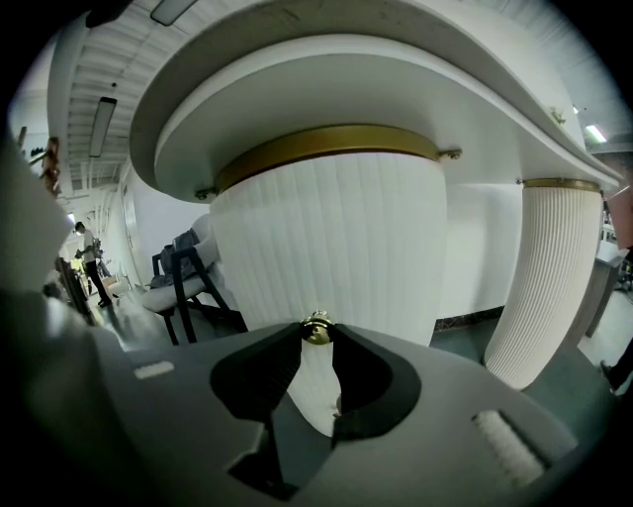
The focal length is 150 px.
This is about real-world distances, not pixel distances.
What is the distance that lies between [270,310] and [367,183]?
0.397 ft

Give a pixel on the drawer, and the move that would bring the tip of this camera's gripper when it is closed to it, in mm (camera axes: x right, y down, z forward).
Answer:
(331,247), offset (17, -56, -8)

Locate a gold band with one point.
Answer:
(325, 147)

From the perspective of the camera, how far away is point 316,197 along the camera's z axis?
0.296 ft

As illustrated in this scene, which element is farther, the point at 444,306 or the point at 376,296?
the point at 444,306

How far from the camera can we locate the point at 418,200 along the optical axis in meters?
0.09

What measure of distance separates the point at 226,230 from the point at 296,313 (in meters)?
0.09

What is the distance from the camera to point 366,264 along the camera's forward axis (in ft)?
0.33

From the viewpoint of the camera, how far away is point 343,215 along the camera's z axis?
0.09 meters

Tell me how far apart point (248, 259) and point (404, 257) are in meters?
0.12

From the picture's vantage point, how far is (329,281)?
0.10 metres

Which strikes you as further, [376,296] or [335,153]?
[376,296]

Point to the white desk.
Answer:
(397, 88)

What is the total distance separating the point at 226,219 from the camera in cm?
11.0

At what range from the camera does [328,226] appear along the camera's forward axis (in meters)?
0.10

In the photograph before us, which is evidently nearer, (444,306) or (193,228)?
(444,306)

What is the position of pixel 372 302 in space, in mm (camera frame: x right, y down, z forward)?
(42, 38, 107)

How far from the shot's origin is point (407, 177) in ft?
0.28

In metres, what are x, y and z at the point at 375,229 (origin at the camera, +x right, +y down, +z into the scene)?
(0.039, -0.015, 0.095)

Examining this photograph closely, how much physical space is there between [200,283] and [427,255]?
86.3 cm
